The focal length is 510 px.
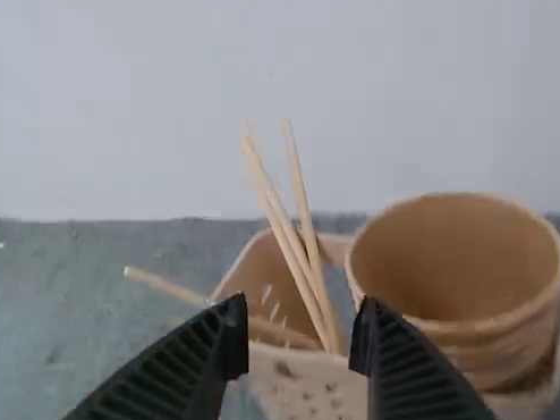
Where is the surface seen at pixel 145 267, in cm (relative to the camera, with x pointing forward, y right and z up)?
(52.6, -13.8, -5.9)

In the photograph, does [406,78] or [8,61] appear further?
[8,61]

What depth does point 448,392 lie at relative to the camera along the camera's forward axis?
0.091 meters

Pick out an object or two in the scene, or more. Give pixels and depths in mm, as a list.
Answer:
- basket [310,401]: 256 mm

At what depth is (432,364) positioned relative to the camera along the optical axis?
0.097 metres

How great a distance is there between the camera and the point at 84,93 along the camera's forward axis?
51.1cm

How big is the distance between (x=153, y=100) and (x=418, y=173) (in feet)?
0.847

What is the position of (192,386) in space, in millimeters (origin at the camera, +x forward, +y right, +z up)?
(94, -16, -32)

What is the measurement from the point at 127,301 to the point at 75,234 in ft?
0.495

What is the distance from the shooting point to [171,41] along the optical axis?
439 millimetres

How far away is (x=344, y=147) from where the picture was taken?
0.468 meters

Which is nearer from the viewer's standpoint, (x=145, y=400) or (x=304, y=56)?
(x=145, y=400)

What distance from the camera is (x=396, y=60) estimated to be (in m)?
0.398

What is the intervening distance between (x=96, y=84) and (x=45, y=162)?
0.524 ft

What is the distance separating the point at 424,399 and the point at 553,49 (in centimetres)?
34.6

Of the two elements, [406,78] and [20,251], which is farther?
[20,251]

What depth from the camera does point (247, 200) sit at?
0.552 m

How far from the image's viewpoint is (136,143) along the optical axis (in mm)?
542
